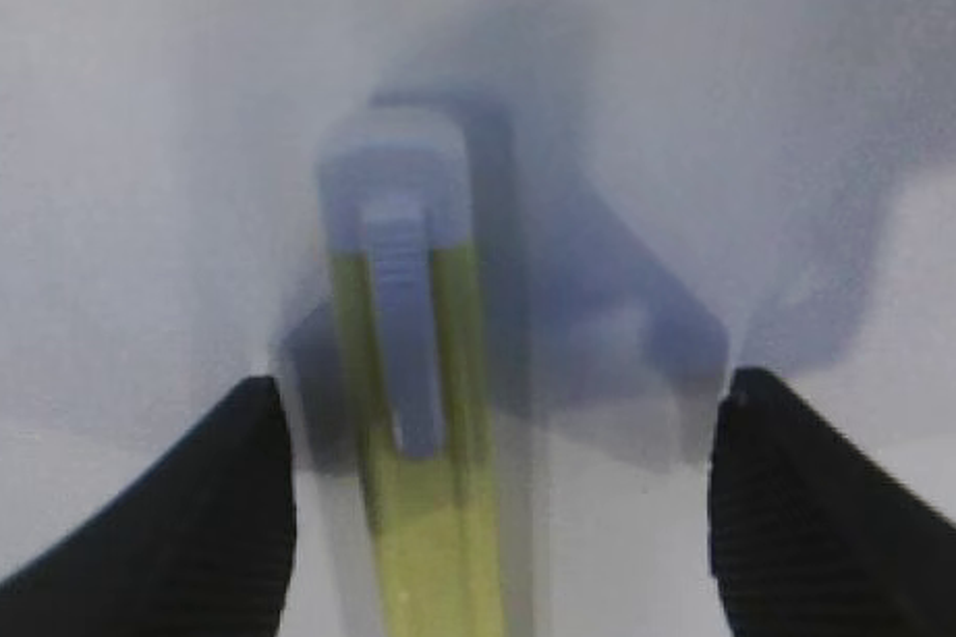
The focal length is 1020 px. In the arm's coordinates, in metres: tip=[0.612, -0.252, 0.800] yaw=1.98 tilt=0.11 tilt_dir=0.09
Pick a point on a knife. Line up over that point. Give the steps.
Knife: at (438, 561)
Where the gripper would land: (493, 402)
Offset right in the picture ≈ -0.006 m
Offset up in the picture ≈ -0.016 m
Picture right, in the arm's axes = (cos(yaw), sin(yaw)) = (cos(1.98), sin(1.98)) = (-0.398, 0.917)
Picture up, in the arm's axes = (-sin(yaw), cos(yaw)) = (-0.917, -0.398)
Move = offset right × picture right + offset up × picture up = -0.006 × (-0.398, 0.917) + (-0.016) × (-0.917, -0.398) = (0.017, 0.001) m
New position = tip + move = (0.612, -0.252) + (0.017, 0.001) = (0.629, -0.251) m
Distance to move = √(0.017² + 0.001²) = 0.017 m
Lined up to begin with (within 0.02 m)? 0.017 < 0.02, so yes
